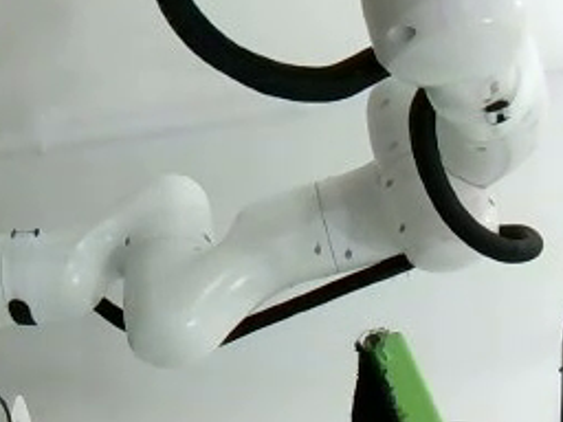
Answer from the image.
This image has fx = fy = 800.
Of pixel (42, 381) and pixel (9, 60), nearest the camera position is pixel (9, 60).
The z-distance from the camera to pixel (304, 29) is 1.77 m.
Pixel (42, 381) and pixel (56, 359) are 0.09 m apart.
In the real scene, pixel (304, 29) and pixel (495, 319) are separated by 0.88 m, point to point.
Measured from the camera, pixel (31, 159) is 1.83 m away.
In camera coordinates, pixel (56, 359) has a depth of 1.99 m.
